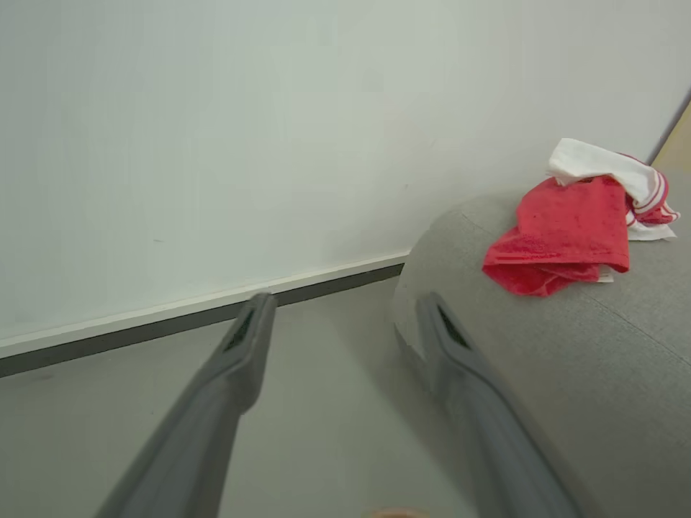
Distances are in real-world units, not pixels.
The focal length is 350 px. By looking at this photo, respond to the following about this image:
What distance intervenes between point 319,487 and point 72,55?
602mm

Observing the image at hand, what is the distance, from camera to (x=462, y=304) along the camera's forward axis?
0.461m

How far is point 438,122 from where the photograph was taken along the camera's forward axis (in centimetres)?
70.0

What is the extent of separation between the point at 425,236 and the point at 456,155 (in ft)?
1.089

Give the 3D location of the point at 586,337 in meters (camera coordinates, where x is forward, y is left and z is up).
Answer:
(0.354, -0.247, -0.081)

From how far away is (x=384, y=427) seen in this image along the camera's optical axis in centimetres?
55.3

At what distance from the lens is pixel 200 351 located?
610 millimetres

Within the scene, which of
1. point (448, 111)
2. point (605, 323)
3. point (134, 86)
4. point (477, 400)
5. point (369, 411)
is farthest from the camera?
point (448, 111)

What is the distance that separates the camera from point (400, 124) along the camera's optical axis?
2.146 ft

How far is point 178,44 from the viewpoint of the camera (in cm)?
41.4

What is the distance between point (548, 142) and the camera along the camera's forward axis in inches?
36.78

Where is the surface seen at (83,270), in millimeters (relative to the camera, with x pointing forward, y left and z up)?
(489, 378, -17)

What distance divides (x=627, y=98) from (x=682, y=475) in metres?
1.065

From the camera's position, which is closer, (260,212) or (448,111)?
(260,212)

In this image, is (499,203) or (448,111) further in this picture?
(448,111)

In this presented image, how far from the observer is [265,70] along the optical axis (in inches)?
19.01

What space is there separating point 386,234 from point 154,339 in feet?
1.695

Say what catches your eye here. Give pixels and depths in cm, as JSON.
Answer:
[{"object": "garment", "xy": [567, 229], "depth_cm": 37.8}]
